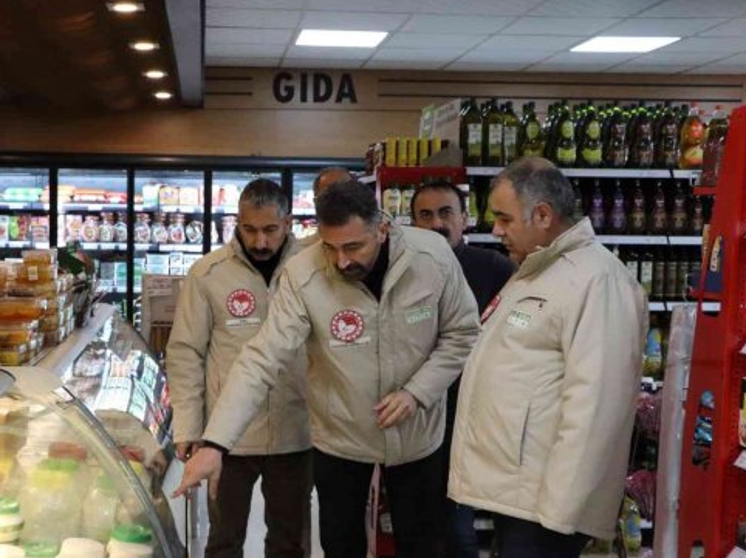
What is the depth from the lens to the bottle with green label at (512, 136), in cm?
529.7
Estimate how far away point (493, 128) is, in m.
5.281
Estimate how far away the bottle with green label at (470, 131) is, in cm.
528.9
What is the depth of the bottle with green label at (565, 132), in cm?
533.6
